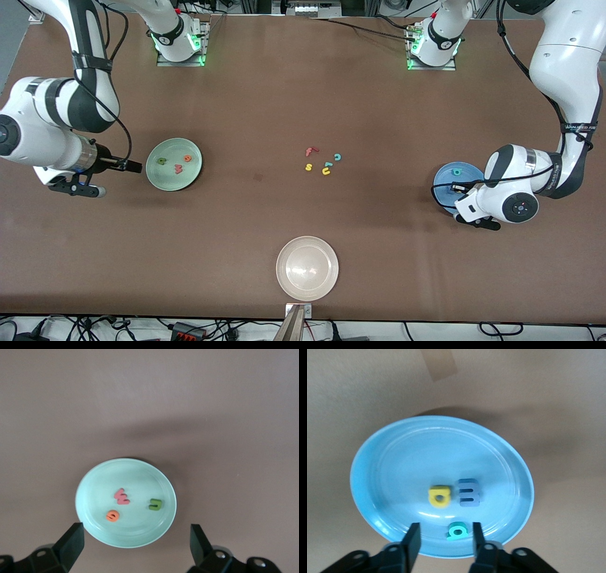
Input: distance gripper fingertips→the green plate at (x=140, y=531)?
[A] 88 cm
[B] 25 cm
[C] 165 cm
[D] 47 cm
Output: B
